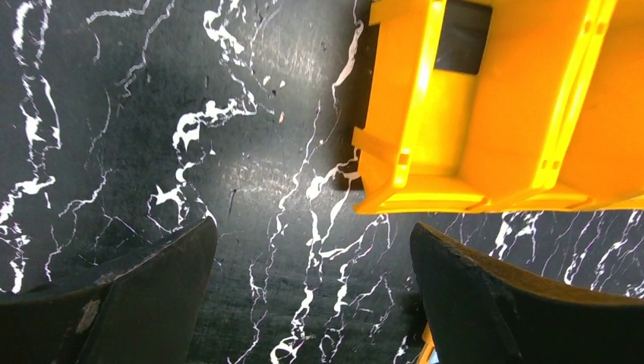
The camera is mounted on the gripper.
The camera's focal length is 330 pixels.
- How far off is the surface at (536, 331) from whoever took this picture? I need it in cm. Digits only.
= 6.3
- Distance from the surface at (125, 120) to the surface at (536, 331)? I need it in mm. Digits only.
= 241
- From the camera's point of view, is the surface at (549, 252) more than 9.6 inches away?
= Yes
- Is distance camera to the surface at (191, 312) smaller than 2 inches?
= No
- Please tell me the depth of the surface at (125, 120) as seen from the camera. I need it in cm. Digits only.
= 21.7
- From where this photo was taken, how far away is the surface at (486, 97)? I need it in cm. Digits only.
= 27.0
